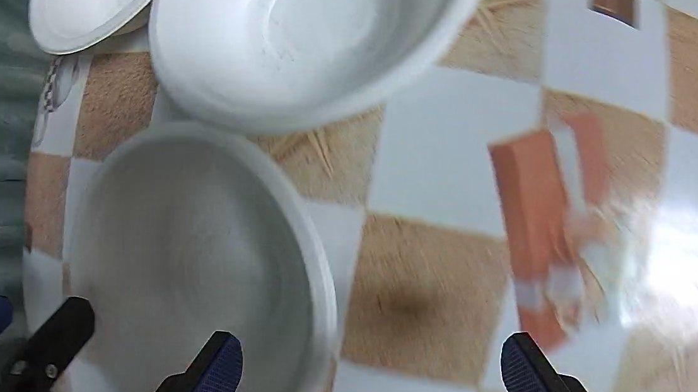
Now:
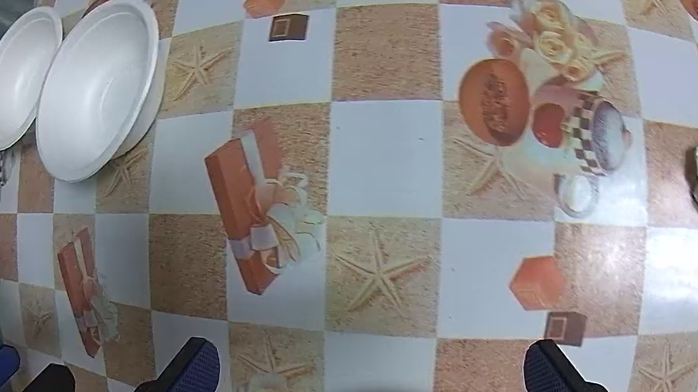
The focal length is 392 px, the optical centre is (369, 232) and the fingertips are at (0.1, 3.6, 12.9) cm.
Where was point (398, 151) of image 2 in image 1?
out of view
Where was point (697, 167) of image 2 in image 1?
out of view
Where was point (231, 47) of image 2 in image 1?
out of view
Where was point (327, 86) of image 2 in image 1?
[664, 101]
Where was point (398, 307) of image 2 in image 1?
[682, 383]
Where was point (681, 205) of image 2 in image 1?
out of view
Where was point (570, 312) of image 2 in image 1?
out of view
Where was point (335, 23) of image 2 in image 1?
[666, 23]
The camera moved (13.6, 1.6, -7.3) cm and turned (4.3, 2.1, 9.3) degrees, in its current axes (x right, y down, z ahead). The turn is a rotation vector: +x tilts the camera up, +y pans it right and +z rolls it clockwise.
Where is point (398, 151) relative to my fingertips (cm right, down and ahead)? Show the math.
Match in image 1: out of view, so can't triangulate
Depth ≈ 20.2 cm
Right of the camera = (x - centre x) × depth / focal length = (398 - 369) × 20.2 / 392 = 1.5 cm
Down from the camera = (y - centre y) × depth / focal length = (151 - 232) × 20.2 / 392 = -4.2 cm
Offset = (right, down, depth) - fingertips = (1.5, -4.2, 20.2) - (0.1, 3.6, 12.9) = (1.4, -7.8, 7.3) cm
Would the fingertips close on that exact spot? no
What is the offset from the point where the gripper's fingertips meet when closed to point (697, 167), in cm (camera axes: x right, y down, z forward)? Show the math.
Match in image 1: out of view, so can't triangulate
Depth ≈ 16.7 cm
Right of the camera ≈ 19.3 cm
Down from the camera ≈ -3.8 cm
Offset = (right, down, depth) - fingertips = (19.3, -3.8, 16.7) - (0.1, 3.6, 12.9) = (19.2, -7.4, 3.8) cm
Would the fingertips close on that exact spot? no
